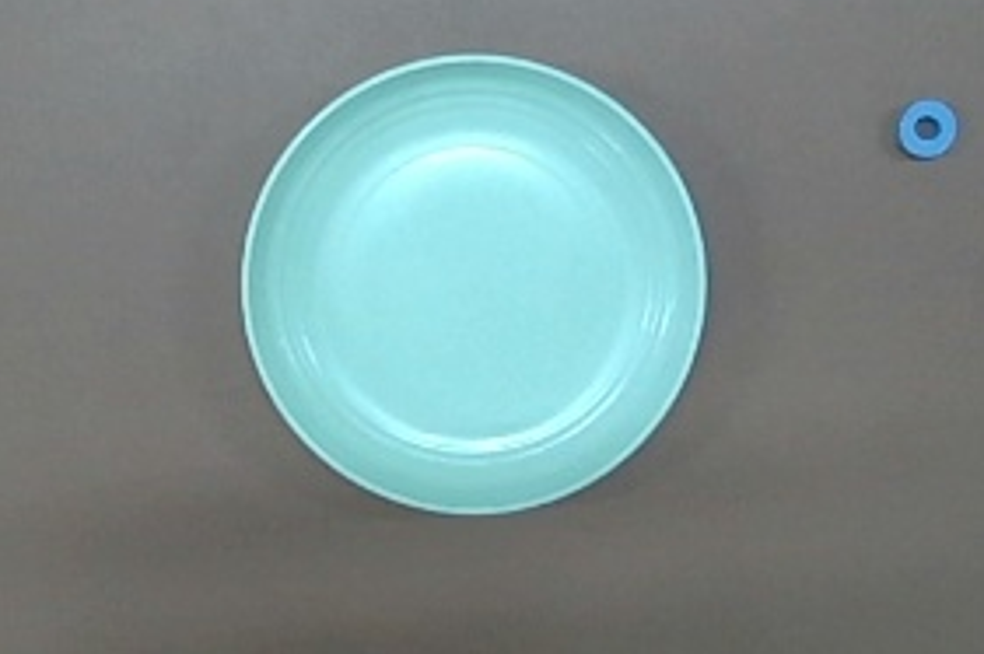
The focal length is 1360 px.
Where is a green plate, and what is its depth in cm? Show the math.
Location: (474, 246)
Edges: (243, 285), (705, 285)
Size in pixels = 705 - 243 = 462 px
True size ≈ 19.7 cm
Depth = focal length * true size / size in pixels = 1360 * 19.7 / 462 = 58.0 cm
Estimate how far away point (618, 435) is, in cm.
58.7
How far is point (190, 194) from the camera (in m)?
0.603
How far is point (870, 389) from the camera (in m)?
0.604
